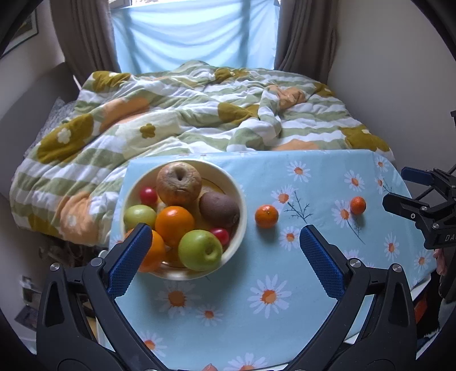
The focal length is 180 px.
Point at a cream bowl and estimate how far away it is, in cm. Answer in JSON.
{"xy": [243, 211], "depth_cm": 25.0}
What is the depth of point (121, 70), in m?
1.08
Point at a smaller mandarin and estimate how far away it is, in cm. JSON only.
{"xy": [358, 205], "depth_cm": 26.1}
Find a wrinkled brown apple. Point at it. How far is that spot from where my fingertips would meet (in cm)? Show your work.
Where the fingertips would meet: at (226, 220), depth ≈ 13.1 cm
Wrinkled brown apple: at (179, 183), depth ≈ 24.2 cm
Forward = object depth − fingertip depth = 24.2 − 13.1 = 11.1 cm
Right of the fingertips ≈ -6.7 cm
Down from the fingertips ≈ -2.3 cm
Distance = √(forward² + right² + down²) = √(11.1² + (-6.7)² + (-2.3)²) = 13.2 cm
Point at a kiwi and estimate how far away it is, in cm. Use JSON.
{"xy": [219, 208], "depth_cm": 24.5}
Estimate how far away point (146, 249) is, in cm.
9.7
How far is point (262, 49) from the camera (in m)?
1.18
